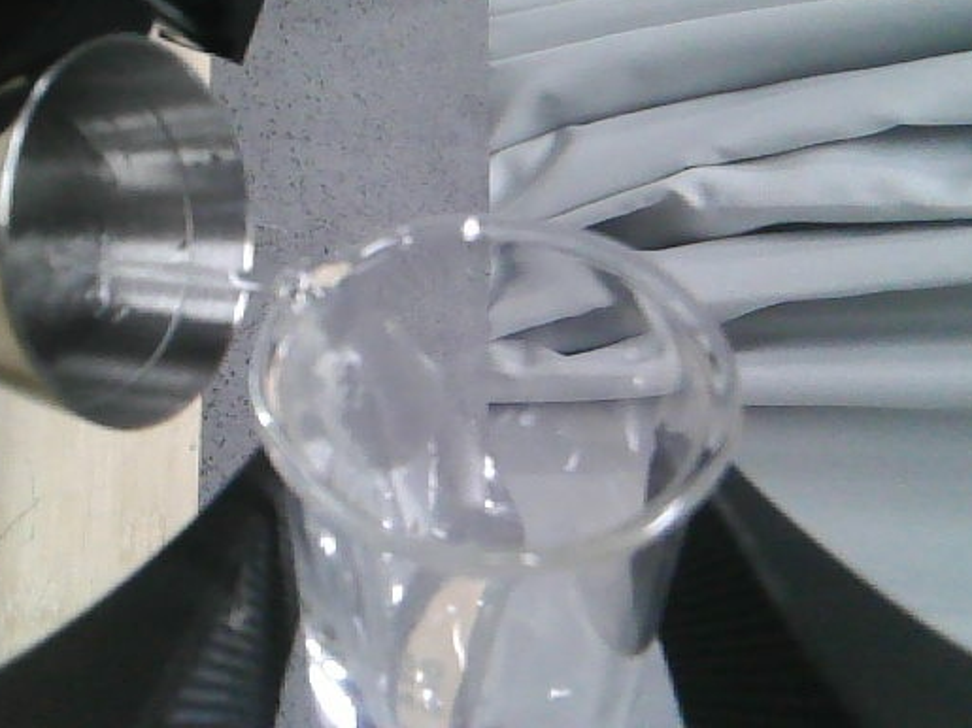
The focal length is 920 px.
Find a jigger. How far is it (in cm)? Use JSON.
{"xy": [63, 261], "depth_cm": 12.2}
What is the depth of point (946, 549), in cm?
52.0
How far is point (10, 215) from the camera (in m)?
0.091
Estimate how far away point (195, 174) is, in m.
0.131
